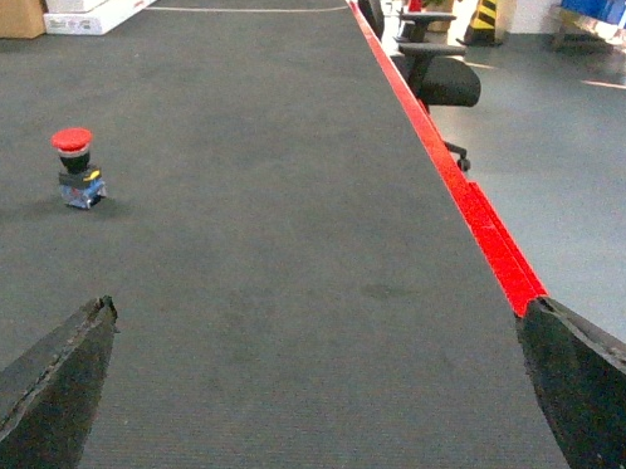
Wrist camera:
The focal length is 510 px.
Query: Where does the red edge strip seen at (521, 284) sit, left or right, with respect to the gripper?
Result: Easy: right.
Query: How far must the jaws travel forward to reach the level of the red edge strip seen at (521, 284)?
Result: 27.1cm forward.
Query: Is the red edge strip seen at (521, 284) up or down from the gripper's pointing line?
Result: Move down.
